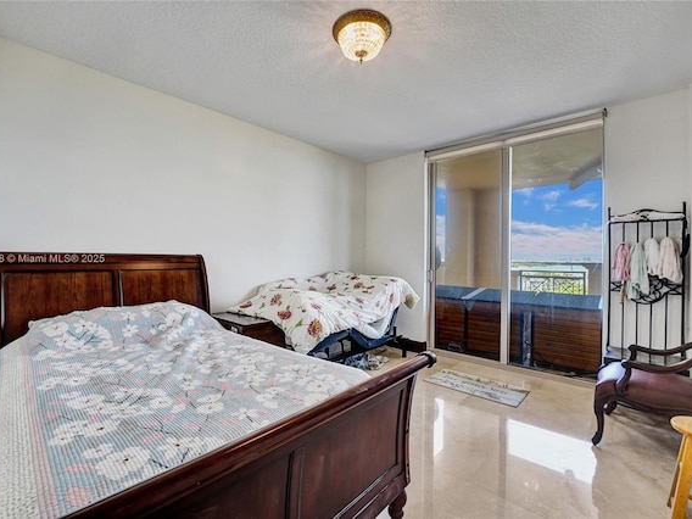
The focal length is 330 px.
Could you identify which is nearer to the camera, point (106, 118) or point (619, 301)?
point (106, 118)

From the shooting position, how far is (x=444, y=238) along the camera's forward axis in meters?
4.28

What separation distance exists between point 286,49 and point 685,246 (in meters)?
3.33

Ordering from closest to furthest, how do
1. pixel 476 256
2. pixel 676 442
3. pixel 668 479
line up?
1. pixel 668 479
2. pixel 676 442
3. pixel 476 256

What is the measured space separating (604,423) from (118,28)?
13.9ft

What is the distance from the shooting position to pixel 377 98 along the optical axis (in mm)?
2844

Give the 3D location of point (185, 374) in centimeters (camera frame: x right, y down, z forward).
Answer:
(-75, 53, 152)

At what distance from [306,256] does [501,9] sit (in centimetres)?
292

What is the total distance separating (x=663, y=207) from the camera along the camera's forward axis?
9.22 ft

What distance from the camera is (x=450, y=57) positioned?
2261mm

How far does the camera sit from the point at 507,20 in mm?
1915

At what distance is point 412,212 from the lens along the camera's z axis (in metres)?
4.36

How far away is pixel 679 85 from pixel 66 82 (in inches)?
183

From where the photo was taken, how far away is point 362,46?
1907 millimetres

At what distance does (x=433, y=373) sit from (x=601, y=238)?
2082 millimetres

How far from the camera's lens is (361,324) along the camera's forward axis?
10.5 feet

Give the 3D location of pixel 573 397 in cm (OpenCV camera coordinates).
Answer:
(199, 121, 294)

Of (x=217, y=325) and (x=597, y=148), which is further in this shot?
(x=597, y=148)

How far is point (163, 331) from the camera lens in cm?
216

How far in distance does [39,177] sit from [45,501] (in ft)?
7.60

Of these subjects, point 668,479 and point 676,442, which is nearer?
point 668,479

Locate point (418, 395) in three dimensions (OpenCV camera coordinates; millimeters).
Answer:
(643, 1213, 2966)

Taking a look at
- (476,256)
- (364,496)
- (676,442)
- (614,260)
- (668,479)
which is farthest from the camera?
(476,256)
